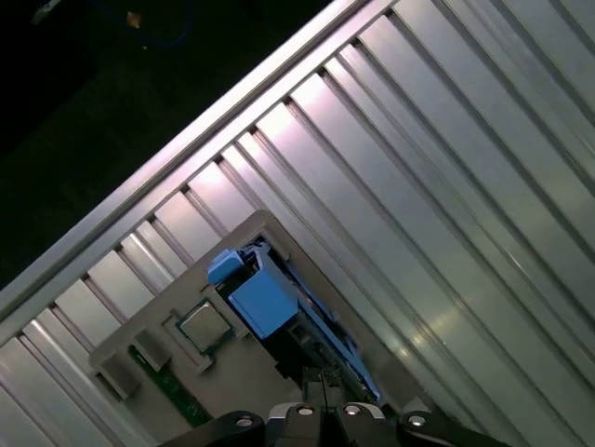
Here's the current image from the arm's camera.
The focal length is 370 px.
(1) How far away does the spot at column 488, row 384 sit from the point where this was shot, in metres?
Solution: Around 0.332 m.
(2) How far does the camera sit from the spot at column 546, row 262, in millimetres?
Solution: Around 328 mm.
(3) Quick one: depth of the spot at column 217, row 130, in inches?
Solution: About 13.0 in.
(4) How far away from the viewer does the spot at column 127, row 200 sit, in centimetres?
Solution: Roughly 32.1 cm from the viewpoint.
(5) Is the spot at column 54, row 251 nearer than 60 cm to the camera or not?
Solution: Yes.
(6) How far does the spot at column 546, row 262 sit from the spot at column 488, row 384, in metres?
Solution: approx 0.122 m
